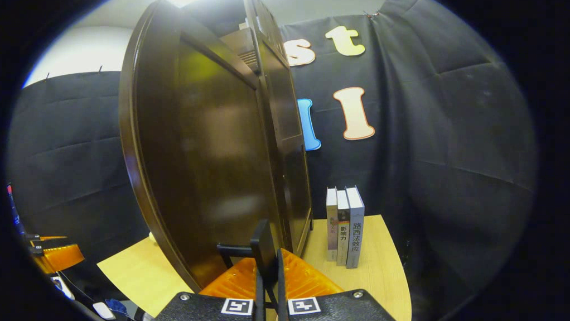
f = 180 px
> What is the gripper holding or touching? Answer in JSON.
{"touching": "a black handle on the brown cabinet door"}
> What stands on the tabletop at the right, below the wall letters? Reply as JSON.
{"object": "three upright books"}
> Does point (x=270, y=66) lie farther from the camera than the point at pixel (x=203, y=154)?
Yep.
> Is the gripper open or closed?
The gripper looks closed, or nearly so, around a black handle.
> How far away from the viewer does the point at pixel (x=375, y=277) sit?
366 mm.
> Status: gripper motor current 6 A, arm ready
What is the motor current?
6 A
